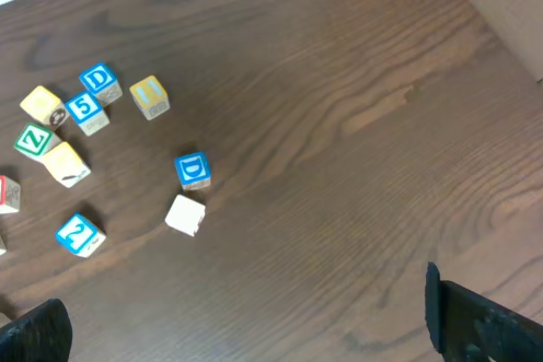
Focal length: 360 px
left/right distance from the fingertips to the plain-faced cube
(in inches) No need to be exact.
2in to the left, approximately.
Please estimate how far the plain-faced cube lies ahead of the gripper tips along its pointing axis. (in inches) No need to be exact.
10in ahead.
